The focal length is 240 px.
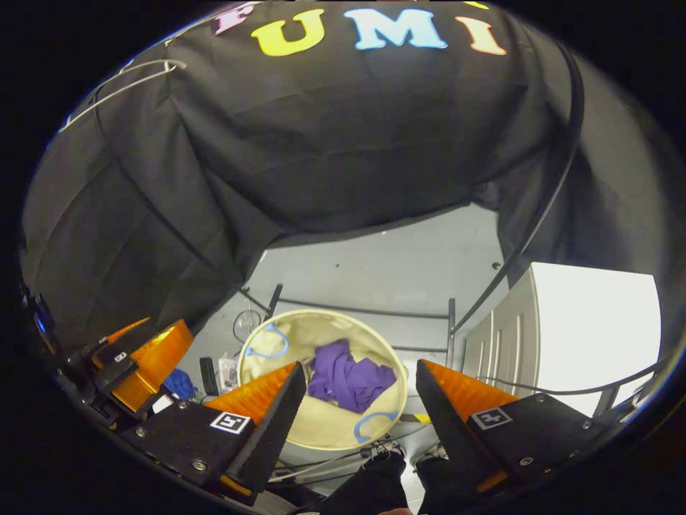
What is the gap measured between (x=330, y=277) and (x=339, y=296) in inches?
5.39

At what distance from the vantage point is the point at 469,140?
0.84 meters

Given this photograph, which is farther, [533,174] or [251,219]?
[251,219]

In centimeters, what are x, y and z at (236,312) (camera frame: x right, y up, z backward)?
(-66.0, -37.6, -127.7)

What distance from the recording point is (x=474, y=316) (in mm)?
820

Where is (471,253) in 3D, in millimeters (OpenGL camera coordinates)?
(645, 26, -1022)

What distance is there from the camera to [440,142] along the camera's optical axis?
871mm

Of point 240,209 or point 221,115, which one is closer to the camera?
point 221,115

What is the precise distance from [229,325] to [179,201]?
869 millimetres

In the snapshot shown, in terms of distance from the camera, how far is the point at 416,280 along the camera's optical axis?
1035mm

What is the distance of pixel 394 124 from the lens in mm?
820

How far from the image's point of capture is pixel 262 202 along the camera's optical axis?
1.13 meters

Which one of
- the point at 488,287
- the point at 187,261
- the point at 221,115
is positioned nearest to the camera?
the point at 488,287

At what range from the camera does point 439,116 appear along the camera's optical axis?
2.490ft

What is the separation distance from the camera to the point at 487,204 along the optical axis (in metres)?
1.14

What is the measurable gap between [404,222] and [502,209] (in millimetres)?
586

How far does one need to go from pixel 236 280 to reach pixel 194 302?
33.8 centimetres

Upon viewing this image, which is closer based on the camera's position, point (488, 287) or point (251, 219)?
point (488, 287)

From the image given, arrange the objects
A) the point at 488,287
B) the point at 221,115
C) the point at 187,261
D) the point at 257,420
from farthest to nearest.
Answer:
the point at 187,261
the point at 221,115
the point at 488,287
the point at 257,420

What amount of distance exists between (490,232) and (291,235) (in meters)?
1.15

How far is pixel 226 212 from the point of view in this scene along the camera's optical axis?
1.13m

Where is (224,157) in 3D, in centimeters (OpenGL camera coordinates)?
(-57.5, 54.5, -90.1)

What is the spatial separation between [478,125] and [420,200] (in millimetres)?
576
